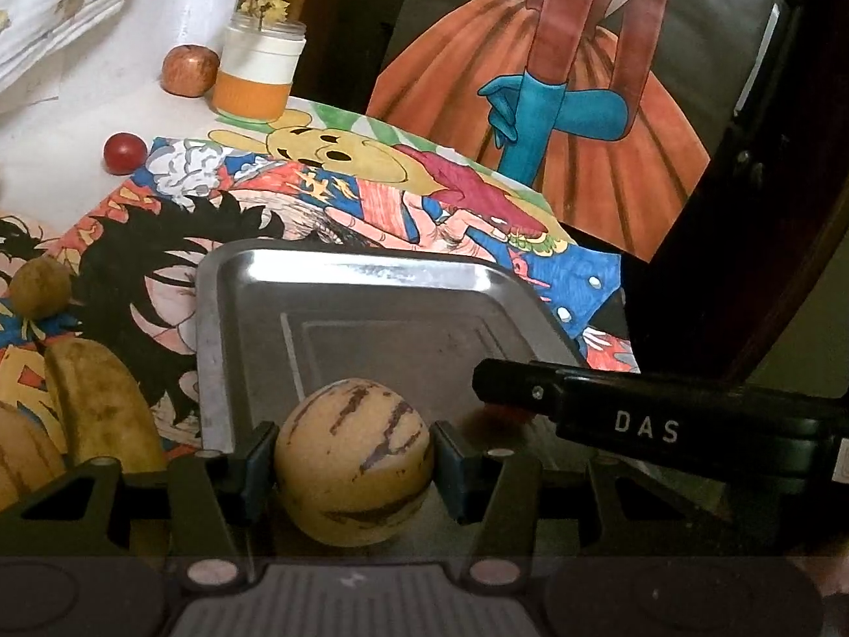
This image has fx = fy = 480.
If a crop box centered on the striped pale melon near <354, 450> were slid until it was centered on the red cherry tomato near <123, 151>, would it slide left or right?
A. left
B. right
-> A
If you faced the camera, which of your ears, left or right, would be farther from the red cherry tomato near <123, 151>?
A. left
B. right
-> A
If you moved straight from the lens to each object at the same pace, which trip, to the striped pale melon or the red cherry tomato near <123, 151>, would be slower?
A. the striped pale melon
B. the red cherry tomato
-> B
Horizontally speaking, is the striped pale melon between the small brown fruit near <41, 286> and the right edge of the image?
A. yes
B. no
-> A
